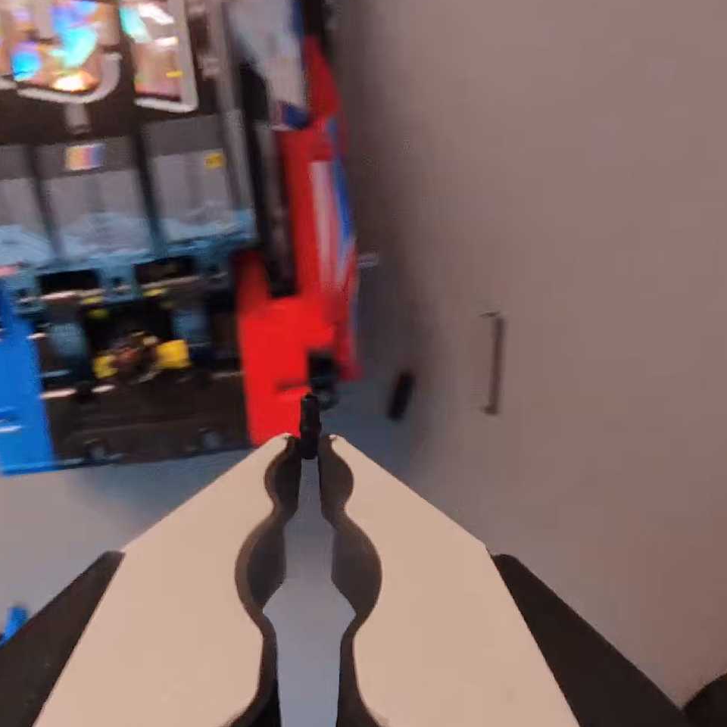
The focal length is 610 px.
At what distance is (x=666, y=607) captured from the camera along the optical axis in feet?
0.709

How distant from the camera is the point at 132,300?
15.9cm

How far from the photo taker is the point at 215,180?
5.98 inches

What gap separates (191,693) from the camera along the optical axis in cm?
6.5

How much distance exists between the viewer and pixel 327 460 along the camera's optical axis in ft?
0.402

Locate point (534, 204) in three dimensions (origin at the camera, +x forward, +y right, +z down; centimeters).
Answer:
(22.3, 5.4, -4.7)

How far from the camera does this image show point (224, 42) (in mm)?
148

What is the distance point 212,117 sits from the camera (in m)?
0.150

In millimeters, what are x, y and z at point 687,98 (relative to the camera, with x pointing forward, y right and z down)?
(228, 100, -78)

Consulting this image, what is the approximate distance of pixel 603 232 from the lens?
223 mm

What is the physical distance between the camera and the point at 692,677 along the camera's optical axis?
0.215 metres

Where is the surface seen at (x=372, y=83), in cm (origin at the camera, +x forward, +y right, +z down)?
(22.2, 0.1, -8.4)
